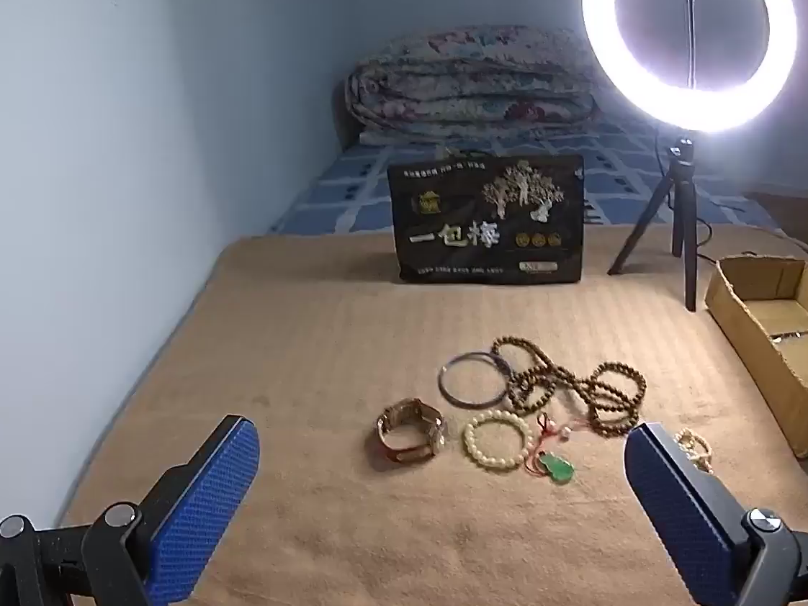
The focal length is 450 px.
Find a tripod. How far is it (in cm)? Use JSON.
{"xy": [678, 181], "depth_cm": 46.7}
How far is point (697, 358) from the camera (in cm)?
40.9
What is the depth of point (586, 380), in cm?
39.7
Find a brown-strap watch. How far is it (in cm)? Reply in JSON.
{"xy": [405, 412], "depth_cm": 38.1}
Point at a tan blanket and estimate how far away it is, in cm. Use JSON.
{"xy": [529, 600], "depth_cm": 23.7}
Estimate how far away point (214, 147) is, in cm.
60.7
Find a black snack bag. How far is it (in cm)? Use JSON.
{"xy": [473, 220], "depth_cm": 53.9}
